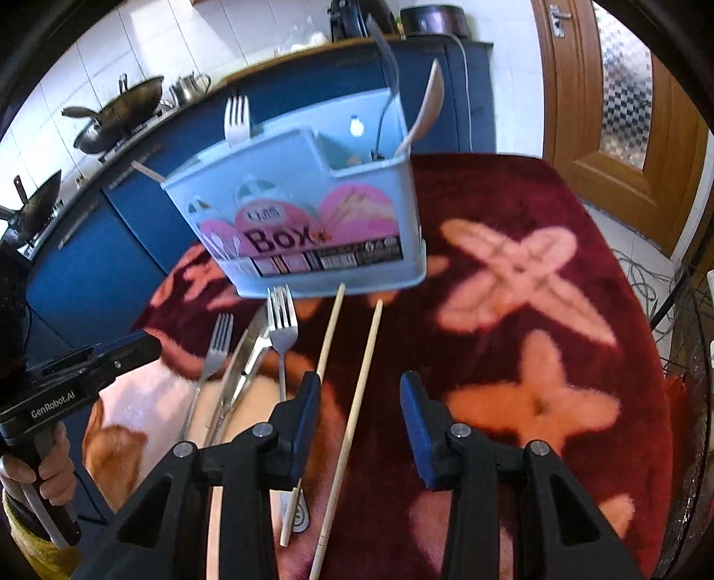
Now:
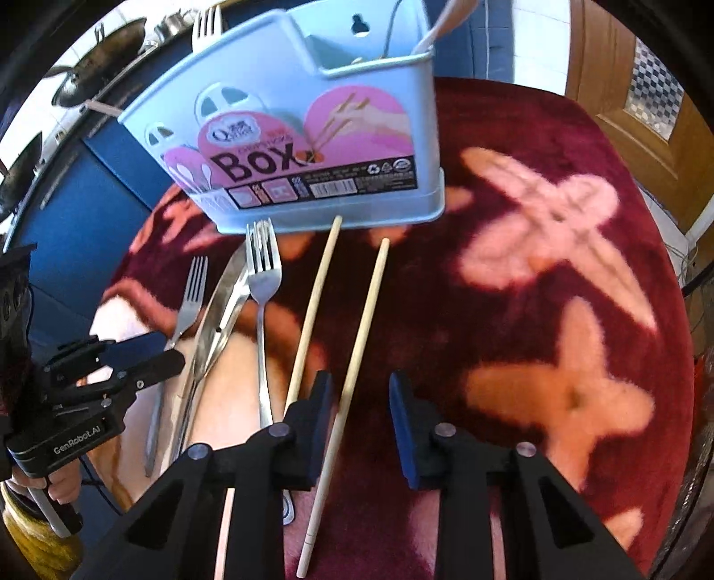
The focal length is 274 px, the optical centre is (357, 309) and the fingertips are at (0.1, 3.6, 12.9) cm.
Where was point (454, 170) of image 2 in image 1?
[434, 241]
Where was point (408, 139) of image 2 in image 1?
[394, 223]
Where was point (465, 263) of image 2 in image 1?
[443, 314]
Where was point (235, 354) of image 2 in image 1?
[260, 392]
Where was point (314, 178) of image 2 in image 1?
[324, 253]
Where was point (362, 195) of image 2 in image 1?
[360, 266]
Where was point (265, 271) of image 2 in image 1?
[283, 327]
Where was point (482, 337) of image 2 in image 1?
[457, 368]
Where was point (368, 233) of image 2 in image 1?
[366, 297]
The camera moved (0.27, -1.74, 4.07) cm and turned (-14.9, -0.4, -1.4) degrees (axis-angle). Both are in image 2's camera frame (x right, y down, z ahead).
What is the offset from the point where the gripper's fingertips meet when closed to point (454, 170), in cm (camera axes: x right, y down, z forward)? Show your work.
In image 1: (434, 241)
Lens distortion: too large to triangulate
Estimated depth: about 17.4 cm
Right of the camera: about 7.1 cm
Down from the camera: about -10.3 cm
From the fingertips = (right, down, depth) - fingertips = (7.1, -10.3, 17.4) - (0.1, 3.6, 12.9) = (7.0, -13.9, 4.5) cm
If I closed now, would that point be between the fingertips? no
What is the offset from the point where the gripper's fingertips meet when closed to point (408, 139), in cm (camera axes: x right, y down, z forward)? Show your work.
In image 1: (394, 223)
Lens distortion: too large to triangulate
Estimated depth: about 11.2 cm
Right of the camera: about 2.5 cm
Down from the camera: about -8.2 cm
From the fingertips = (right, down, depth) - fingertips = (2.5, -8.2, 11.2) - (0.1, 3.6, 12.9) = (2.4, -11.8, -1.7) cm
If I closed now, would that point be between the fingertips? no
